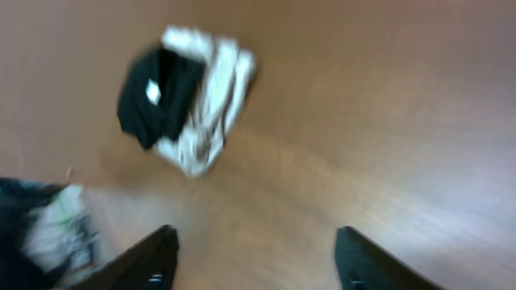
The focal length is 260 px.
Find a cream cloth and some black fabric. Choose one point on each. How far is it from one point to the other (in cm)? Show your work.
Cream cloth: at (192, 153), depth ≈ 51.5 cm
Black fabric: at (151, 121), depth ≈ 53.0 cm
Gap across the image ≈ 10.9 cm
Depth gap = 53.0 - 51.5 = 1.5 cm
Straight-line distance = √(gap across the image² + depth gap²) = √(10.9² + 1.5²) = 11.0 cm
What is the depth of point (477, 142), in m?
0.308
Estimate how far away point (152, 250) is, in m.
0.073
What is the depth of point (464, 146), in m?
0.314
